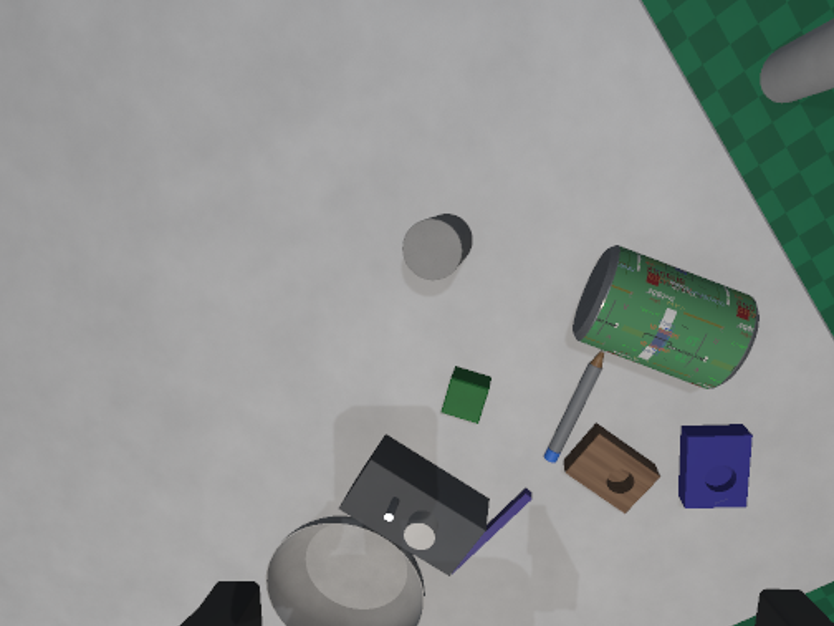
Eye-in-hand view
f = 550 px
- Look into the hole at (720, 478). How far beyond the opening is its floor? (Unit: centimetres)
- 1.0 centimetres
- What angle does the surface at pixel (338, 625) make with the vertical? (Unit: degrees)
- 37°
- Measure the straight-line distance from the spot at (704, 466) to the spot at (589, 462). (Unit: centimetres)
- 9.2 centimetres
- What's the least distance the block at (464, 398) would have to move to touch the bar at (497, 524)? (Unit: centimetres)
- 8.5 centimetres
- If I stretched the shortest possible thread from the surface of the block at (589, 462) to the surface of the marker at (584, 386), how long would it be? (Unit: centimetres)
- 0.6 centimetres
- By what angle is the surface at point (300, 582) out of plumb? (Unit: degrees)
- 46°
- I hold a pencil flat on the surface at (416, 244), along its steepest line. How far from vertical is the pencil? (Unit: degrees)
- 90°
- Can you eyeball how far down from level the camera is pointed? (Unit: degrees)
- 74°
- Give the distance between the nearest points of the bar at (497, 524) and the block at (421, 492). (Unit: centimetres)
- 0.9 centimetres
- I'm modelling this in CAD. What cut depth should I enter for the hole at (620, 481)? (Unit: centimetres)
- 2.0 centimetres
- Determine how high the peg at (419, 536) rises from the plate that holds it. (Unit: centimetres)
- 1.8 centimetres
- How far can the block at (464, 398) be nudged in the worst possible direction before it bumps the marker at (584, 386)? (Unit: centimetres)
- 6.6 centimetres
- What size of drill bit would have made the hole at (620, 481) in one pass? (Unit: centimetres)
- 2.3 centimetres
